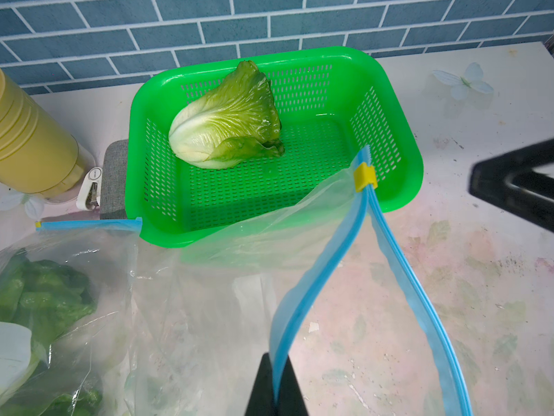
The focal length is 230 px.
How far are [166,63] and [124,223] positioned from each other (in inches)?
13.74

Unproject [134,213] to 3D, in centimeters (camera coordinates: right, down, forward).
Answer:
(-17.2, 0.7, 27.8)

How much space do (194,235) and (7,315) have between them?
0.683 ft

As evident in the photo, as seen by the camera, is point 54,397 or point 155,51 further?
point 155,51

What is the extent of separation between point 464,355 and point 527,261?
17.8 cm

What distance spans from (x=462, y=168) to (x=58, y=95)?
782mm

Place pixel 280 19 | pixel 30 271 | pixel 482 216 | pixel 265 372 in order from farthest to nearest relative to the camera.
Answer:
pixel 280 19 → pixel 482 216 → pixel 30 271 → pixel 265 372

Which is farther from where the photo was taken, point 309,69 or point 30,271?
point 309,69

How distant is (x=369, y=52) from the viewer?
0.507 metres

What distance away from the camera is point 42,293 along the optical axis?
10.28 inches

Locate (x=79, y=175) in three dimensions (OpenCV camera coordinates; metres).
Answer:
(-0.316, -0.048, 0.373)

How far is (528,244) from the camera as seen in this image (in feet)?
1.202

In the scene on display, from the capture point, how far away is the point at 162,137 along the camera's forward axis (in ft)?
1.227

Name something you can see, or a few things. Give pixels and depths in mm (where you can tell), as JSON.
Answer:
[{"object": "green basket", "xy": [414, 169], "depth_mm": 291}, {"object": "zipper bag", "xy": [208, 317]}]

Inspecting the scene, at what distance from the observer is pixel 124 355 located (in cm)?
30.1

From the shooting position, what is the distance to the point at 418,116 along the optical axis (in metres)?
0.460

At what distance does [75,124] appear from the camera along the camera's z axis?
0.449 m

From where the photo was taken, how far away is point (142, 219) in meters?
0.275
